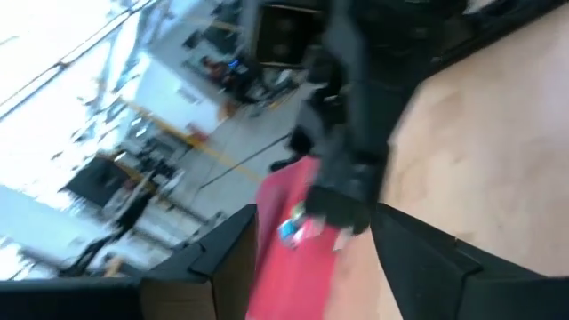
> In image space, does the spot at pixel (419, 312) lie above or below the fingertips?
Below.
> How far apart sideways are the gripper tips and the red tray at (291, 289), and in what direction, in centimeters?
Left 0.6 centimetres.
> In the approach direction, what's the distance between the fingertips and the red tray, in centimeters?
16.2 centimetres.
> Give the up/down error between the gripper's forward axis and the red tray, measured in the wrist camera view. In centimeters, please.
Down 19.1 centimetres.
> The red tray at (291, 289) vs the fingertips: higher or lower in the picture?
Lower.
